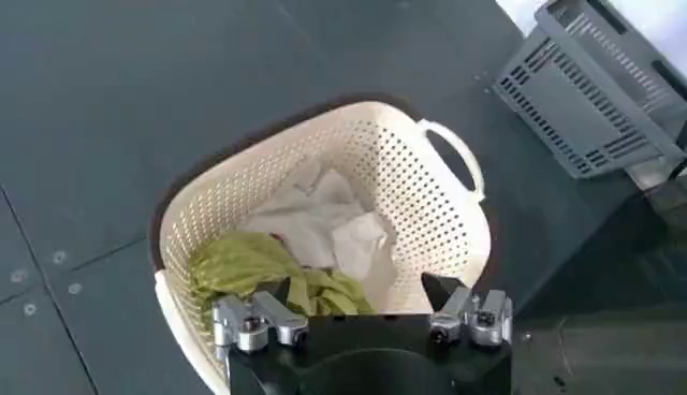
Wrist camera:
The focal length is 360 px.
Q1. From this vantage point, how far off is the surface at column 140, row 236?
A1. Estimated at 0.546 m.

